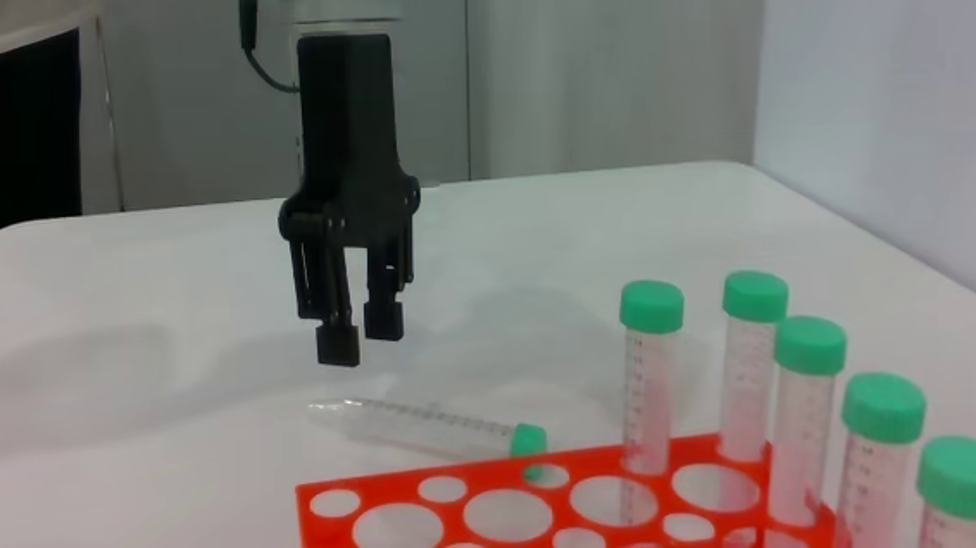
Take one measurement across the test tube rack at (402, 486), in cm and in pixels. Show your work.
Actual span ~ 16.4 cm
Opposite edges: (297, 491), (766, 491)
Span in the image = 766 - 297 = 469 px
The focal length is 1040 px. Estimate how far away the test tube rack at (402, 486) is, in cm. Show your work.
Distance = focal length * actual span / span in the image = 1040 * 16.4 / 469 = 36.4 cm
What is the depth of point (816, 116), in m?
0.823
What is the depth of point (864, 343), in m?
0.584
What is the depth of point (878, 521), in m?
0.301
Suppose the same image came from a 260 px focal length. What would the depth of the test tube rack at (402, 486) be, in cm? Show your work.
Distance = focal length * actual span / span in the image = 260 * 16.4 / 469 = 9.1 cm
